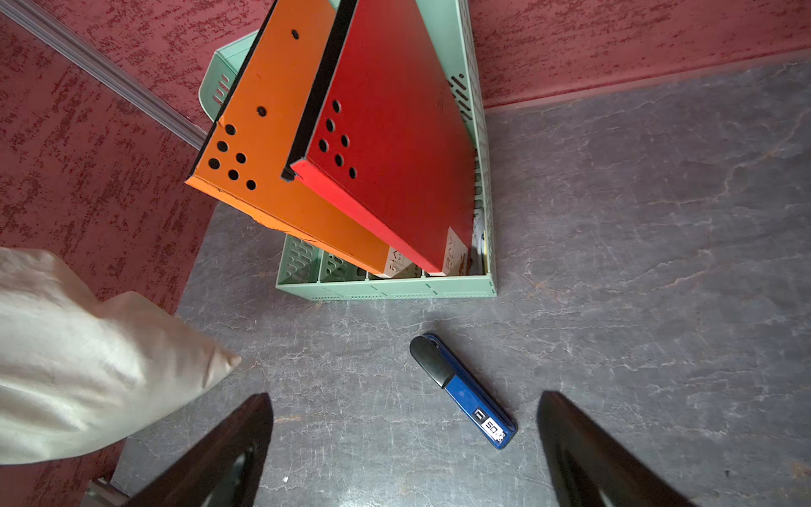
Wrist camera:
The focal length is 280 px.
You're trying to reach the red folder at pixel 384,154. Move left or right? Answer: Left
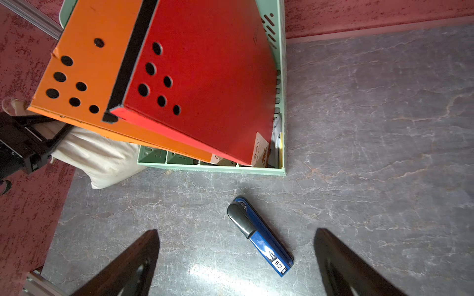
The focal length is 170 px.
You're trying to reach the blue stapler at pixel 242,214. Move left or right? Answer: Right
